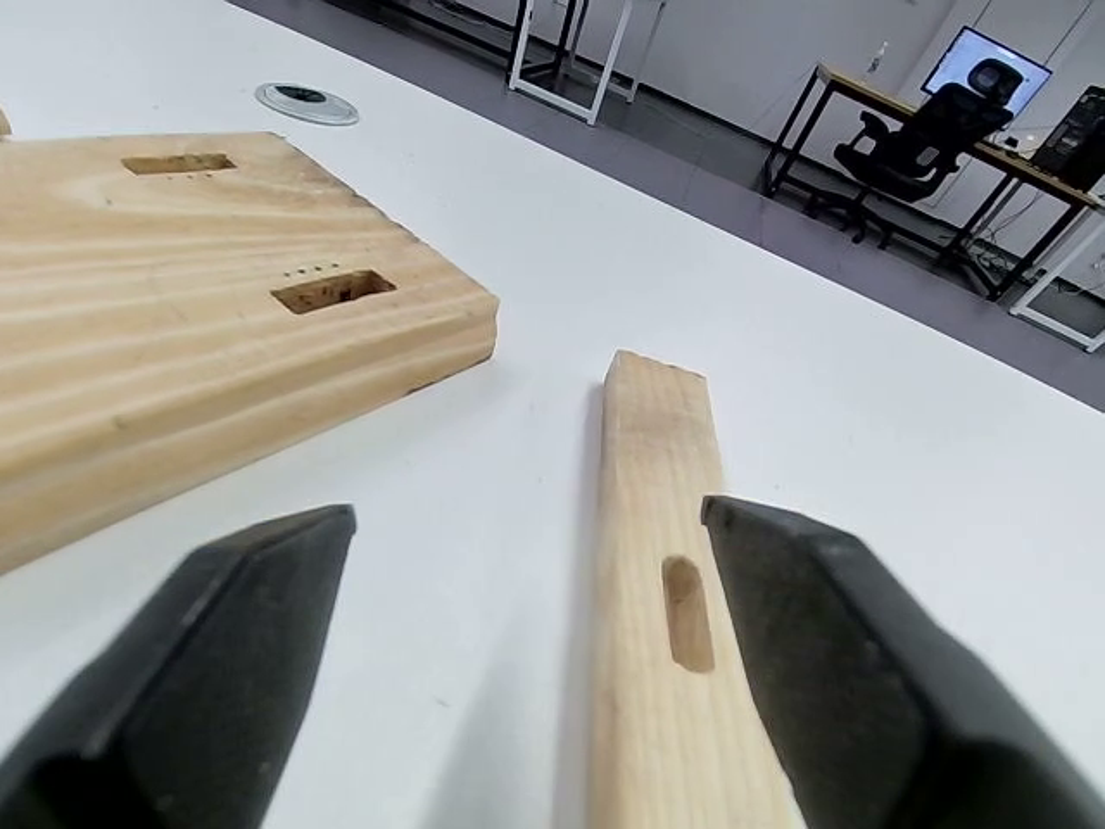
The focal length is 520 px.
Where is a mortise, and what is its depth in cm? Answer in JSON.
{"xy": [688, 622], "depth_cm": 14.0}
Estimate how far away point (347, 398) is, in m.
0.173
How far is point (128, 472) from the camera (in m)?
0.130
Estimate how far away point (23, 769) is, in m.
0.044
